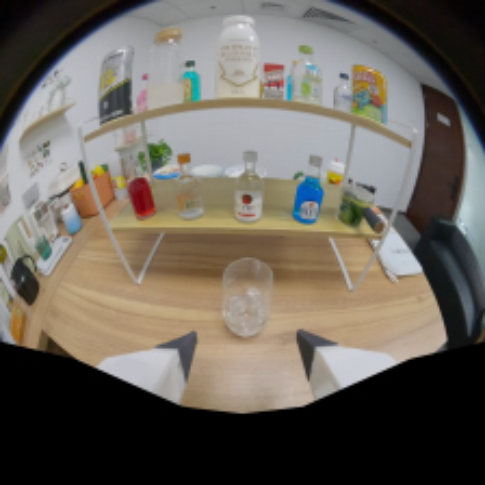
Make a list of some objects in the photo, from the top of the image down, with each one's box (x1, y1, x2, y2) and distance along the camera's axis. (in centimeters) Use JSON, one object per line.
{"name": "two-tier wooden shelf", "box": [78, 97, 418, 290], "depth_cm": 33.9}
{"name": "glass jar with leaves", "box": [139, 139, 173, 171], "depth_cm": 123.7}
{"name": "clear bottle with label", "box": [234, 152, 264, 223], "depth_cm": 23.3}
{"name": "clear bottle with label", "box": [175, 154, 204, 219], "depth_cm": 24.3}
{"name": "blue liquid bottle", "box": [292, 156, 325, 225], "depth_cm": 24.3}
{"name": "red liquid bottle", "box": [128, 178, 156, 219], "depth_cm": 25.8}
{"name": "clear glass cup", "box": [223, 258, 273, 338], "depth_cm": 28.6}

